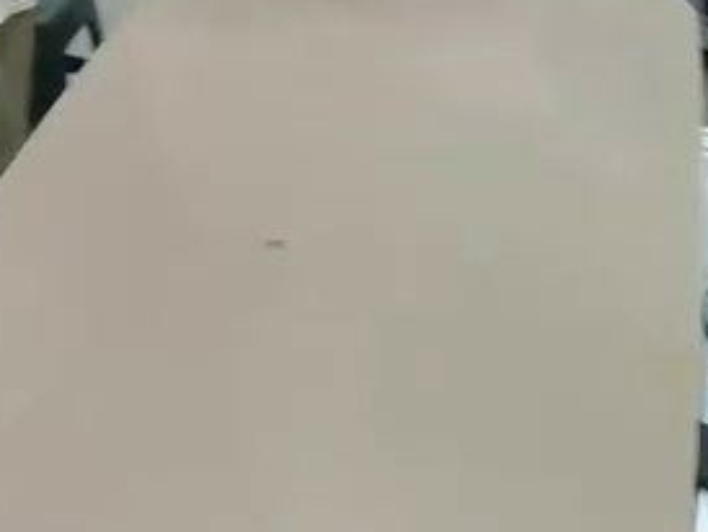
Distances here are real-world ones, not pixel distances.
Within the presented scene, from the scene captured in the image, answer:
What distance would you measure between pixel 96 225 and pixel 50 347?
12.1 centimetres

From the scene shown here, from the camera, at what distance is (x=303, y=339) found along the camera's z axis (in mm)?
690

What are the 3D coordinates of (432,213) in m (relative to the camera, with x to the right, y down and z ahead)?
(0.067, -0.045, 0.790)

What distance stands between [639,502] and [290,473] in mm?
250

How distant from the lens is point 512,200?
811 mm

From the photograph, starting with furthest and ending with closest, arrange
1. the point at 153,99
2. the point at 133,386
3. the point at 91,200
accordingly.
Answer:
the point at 153,99 > the point at 91,200 > the point at 133,386

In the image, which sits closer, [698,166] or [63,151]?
[63,151]

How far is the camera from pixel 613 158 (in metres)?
0.868

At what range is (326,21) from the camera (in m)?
0.944

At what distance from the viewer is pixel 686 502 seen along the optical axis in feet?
2.099

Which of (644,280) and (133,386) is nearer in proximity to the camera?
(133,386)

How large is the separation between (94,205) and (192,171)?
8.9 cm

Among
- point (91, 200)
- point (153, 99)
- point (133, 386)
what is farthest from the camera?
point (153, 99)

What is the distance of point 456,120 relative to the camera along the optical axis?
2.859 feet

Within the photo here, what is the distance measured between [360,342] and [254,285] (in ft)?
0.307

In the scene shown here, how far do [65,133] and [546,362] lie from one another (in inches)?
17.83

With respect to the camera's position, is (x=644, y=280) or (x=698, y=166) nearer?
(x=644, y=280)

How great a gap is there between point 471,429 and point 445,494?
0.056 m

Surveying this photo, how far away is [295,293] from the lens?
71.5cm

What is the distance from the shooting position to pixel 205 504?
0.595 metres

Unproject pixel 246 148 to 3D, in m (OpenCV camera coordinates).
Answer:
(-0.093, -0.103, 0.809)

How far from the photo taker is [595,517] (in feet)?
2.044

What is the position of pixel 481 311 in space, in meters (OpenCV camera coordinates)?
(0.100, 0.035, 0.729)
